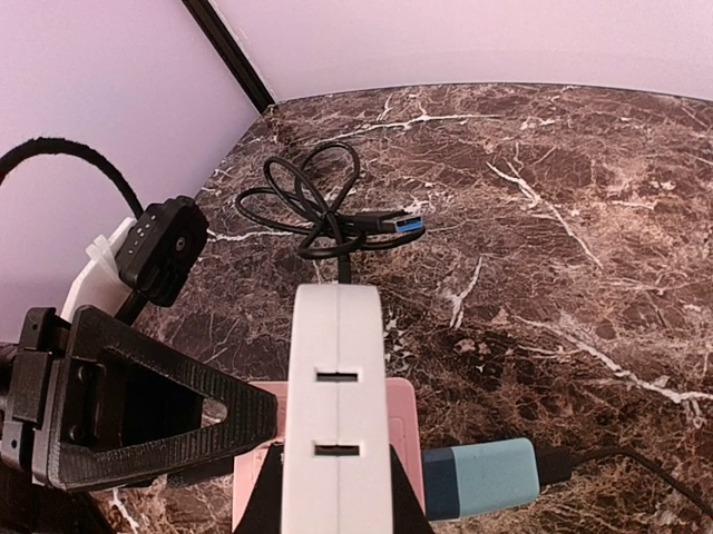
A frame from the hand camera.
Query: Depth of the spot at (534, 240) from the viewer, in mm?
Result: about 305 mm
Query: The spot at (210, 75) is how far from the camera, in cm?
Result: about 62.9 cm
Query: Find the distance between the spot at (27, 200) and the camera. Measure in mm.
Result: about 406 mm
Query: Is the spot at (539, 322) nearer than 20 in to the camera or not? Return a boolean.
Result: true
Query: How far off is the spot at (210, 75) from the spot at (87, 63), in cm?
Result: about 24.5 cm
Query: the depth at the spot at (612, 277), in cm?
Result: about 25.5 cm
